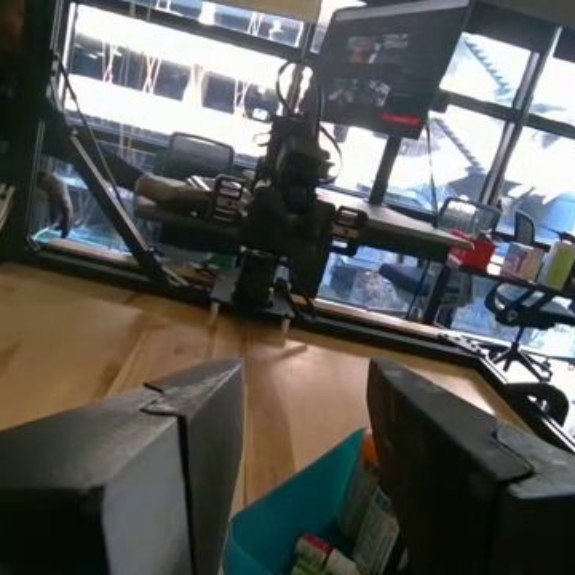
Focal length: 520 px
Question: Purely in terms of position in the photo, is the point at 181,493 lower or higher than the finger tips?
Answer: The point at 181,493 is lower in the photo.

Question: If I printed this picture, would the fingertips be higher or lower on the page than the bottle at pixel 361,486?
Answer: In the picture, the fingertips appear higher than the bottle at pixel 361,486.

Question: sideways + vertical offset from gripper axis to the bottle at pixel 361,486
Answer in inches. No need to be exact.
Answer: Move the gripper 2 in right and 8 in down.

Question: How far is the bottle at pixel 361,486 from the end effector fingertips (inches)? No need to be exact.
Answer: I estimate 11 in.

